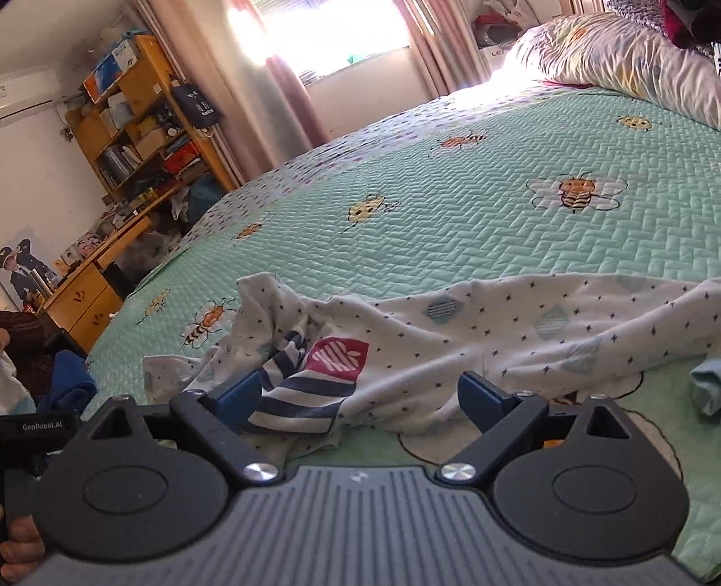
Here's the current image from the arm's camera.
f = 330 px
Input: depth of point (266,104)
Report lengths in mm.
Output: Somewhere near 2079 mm.
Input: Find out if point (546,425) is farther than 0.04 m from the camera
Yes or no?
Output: yes
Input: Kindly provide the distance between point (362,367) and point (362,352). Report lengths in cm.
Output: I'd say 1.5 cm.
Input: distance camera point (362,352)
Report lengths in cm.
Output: I'd estimate 27.6 cm.
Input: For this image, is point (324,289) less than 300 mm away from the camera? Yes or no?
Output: no
